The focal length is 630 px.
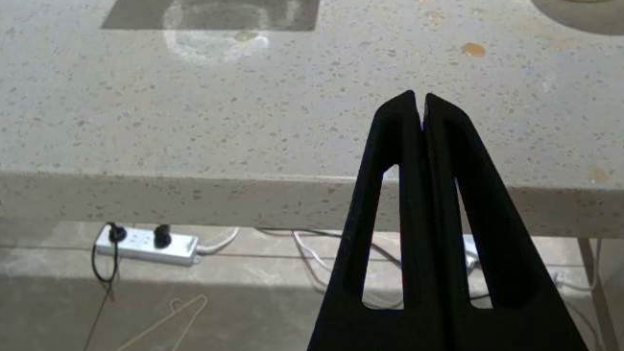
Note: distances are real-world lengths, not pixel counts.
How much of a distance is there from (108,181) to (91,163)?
0.048 feet

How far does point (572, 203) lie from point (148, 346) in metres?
1.07

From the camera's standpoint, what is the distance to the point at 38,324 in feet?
4.22

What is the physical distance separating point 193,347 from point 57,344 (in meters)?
0.26

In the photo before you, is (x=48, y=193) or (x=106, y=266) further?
(x=106, y=266)

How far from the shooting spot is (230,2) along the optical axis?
0.46 meters

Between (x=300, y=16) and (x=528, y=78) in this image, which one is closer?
(x=528, y=78)

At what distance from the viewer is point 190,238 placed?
1375mm

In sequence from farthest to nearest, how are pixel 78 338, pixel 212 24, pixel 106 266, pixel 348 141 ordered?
pixel 106 266 → pixel 78 338 → pixel 212 24 → pixel 348 141

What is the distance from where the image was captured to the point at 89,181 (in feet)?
1.10

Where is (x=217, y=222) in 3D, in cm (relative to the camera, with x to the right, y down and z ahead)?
(-5.0, 2.5, 34.3)

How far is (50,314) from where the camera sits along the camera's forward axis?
4.269ft

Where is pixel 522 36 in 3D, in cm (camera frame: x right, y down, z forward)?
(14.2, -9.3, 40.7)

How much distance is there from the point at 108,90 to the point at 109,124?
0.03m

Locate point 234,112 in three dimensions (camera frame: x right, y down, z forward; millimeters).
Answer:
(-44, -36, 364)

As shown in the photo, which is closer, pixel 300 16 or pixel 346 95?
pixel 346 95

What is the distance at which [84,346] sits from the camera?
1244mm

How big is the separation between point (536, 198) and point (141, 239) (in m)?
1.18

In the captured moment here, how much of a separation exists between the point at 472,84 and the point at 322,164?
0.11 m

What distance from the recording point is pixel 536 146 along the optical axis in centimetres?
33.0

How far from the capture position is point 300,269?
1328 millimetres

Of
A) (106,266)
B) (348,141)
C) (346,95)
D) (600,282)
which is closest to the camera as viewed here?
(348,141)

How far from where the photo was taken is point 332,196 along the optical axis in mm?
323
